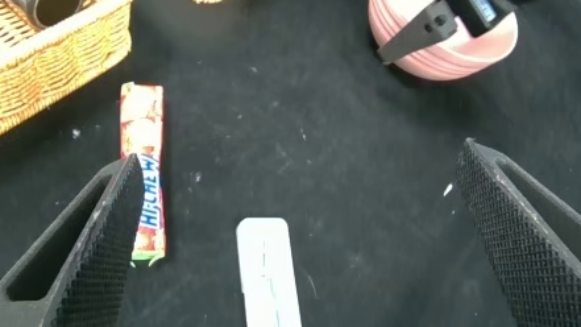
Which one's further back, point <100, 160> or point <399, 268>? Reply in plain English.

Of point <100, 160> and point <399, 268>, the camera is farther from point <399, 268>.

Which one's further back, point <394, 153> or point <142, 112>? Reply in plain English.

Of point <394, 153> and point <142, 112>, the camera is farther from point <394, 153>.

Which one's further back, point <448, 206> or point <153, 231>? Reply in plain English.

Of point <448, 206> and point <153, 231>, the camera is farther from point <448, 206>.

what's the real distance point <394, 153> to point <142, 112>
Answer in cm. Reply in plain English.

Measured point to point, point <394, 153> and point <142, 112> are 22.0 cm apart.

